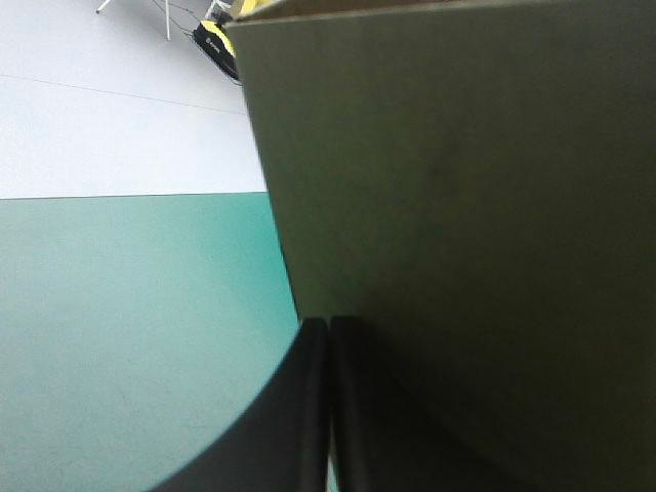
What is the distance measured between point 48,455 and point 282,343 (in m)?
0.332

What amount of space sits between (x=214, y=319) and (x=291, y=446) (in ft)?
2.017

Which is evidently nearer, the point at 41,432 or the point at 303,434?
the point at 303,434

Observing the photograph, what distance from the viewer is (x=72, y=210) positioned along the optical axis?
65.7 centimetres

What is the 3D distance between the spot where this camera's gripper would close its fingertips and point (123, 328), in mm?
502

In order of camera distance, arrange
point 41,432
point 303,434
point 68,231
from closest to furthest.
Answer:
point 303,434 → point 41,432 → point 68,231

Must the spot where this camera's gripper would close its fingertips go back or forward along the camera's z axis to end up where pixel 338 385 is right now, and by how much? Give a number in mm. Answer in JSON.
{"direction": "back", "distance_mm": 29}

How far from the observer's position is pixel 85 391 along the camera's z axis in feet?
1.574

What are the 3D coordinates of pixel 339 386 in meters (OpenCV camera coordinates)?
(0.003, 0.029, 0.089)

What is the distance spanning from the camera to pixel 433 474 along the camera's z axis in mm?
60

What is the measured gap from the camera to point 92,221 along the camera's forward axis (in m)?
0.666

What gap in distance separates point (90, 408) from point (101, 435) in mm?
28

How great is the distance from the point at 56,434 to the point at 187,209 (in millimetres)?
435

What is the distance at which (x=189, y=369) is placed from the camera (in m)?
0.573

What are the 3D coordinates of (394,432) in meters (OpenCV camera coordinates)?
(0.010, 0.030, 0.071)

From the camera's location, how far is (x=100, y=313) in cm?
56.0

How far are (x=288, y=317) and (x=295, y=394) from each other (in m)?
0.690

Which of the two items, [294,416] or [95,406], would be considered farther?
[95,406]

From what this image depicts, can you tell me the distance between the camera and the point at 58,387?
0.467 meters

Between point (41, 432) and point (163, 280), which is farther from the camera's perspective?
point (163, 280)

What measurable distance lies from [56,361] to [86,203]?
26.1cm

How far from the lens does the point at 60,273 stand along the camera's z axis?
0.569m

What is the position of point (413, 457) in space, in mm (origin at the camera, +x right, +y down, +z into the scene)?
(11, 30, 64)

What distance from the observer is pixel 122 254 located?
650 millimetres

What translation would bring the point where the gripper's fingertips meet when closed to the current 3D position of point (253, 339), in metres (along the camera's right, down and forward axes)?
(-0.095, 0.127, 0.557)

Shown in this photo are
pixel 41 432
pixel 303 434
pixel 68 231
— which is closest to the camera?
pixel 303 434
